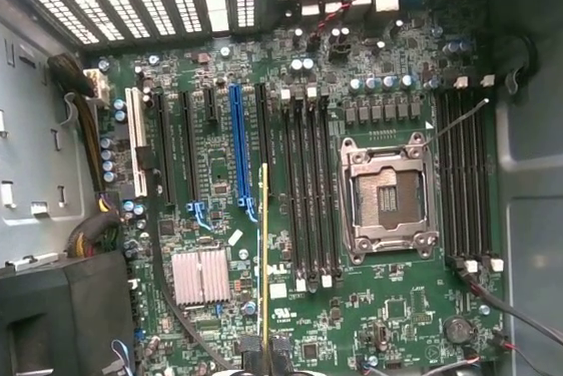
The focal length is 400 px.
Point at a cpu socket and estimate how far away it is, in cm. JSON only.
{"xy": [388, 209], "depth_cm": 31.9}
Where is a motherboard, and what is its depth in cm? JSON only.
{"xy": [366, 113], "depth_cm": 31.4}
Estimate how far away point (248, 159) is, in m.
0.32
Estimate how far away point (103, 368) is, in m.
0.24
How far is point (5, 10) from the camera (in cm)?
22.2
